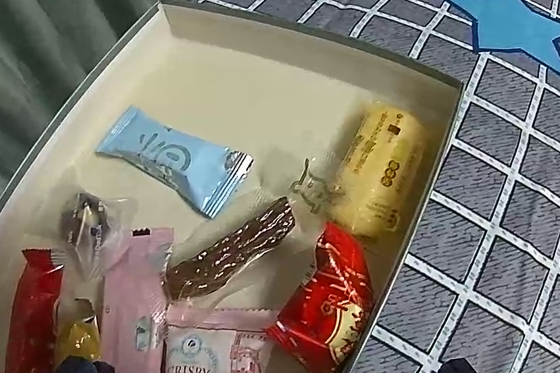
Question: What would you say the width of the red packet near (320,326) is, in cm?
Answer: Something like 3.0 centimetres.

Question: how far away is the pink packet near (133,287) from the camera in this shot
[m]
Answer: The pink packet near (133,287) sits about 0.179 metres away.

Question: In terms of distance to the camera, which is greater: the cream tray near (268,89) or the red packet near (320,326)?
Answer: Probably the cream tray.

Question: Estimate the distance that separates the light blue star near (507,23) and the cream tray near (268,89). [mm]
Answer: My estimate is 180 millimetres.

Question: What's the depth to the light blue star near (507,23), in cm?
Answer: The camera is 21.7 centimetres from the light blue star near (507,23).

